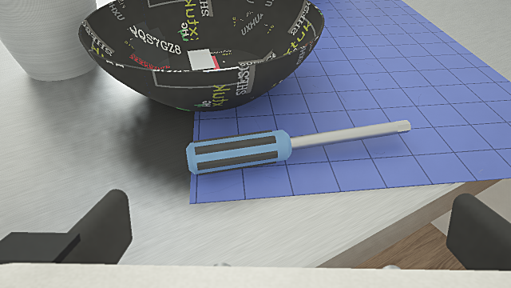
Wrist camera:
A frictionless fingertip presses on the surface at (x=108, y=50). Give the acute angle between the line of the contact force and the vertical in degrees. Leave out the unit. 54
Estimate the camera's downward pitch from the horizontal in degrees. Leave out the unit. 39
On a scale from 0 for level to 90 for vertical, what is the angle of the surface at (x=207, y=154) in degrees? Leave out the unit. 54
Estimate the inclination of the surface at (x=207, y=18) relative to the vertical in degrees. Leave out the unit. 39
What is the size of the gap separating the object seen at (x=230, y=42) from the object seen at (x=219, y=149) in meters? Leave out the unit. 0.029
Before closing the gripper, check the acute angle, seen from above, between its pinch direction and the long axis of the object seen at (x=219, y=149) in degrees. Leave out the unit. 14
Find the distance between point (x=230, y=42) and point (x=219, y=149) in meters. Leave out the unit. 0.176
